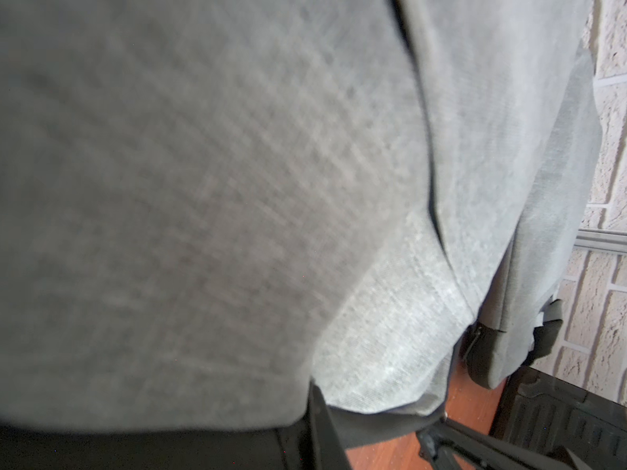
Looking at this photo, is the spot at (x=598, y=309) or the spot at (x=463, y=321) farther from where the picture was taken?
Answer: the spot at (x=598, y=309)
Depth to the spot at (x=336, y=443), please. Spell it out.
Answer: seven centimetres
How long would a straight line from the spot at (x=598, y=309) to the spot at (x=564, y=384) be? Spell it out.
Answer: twenty-seven centimetres
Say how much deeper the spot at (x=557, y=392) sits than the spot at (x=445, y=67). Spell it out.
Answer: forty centimetres
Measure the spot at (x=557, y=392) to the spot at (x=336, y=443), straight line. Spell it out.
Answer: sixty-two centimetres
